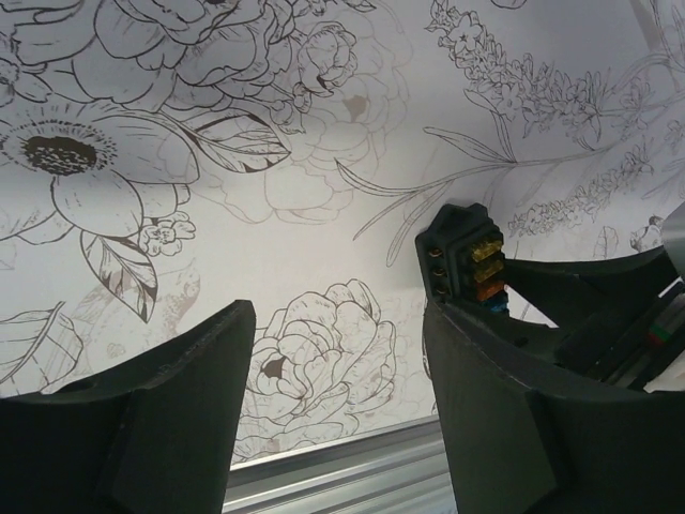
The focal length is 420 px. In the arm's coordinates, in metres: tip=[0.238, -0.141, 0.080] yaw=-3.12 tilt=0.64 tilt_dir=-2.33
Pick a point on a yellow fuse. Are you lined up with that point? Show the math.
Yellow fuse: at (482, 251)
Spot straight below the gripper: (259, 236)
Offset right in the image ≈ 0.121 m
Offset up in the image ≈ -0.020 m
Image right, in the arm's axes = (cos(yaw), sin(yaw)) = (cos(-3.12), sin(-3.12)) = (-1.000, -0.022)
Image up, in the arm's axes = (-sin(yaw), cos(yaw)) = (0.022, -1.000)
Move = offset right × image right + offset up × image up = 0.121 × (-1.000, -0.022) + (-0.020) × (0.022, -1.000) = (-0.121, 0.017) m
Goal = tip + move = (0.238, -0.141) + (-0.121, 0.017) = (0.117, -0.124) m
Length of the move = √((-0.121)² + 0.017²) = 0.122 m
Lined up (within 0.02 m)? 0.122 ≥ 0.02, so no
